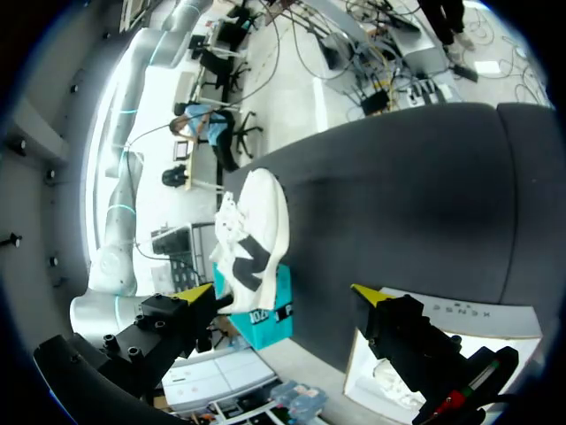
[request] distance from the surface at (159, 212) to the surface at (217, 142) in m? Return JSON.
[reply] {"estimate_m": 1.66}
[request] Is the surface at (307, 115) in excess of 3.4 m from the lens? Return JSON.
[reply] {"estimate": false}
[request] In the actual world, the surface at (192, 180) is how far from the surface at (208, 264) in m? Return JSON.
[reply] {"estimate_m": 1.57}
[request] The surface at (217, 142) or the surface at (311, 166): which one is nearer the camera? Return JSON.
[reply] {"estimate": "surface at (311, 166)"}
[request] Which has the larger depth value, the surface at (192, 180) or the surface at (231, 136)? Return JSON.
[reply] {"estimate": "surface at (192, 180)"}
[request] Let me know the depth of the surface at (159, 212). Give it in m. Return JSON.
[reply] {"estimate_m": 2.63}
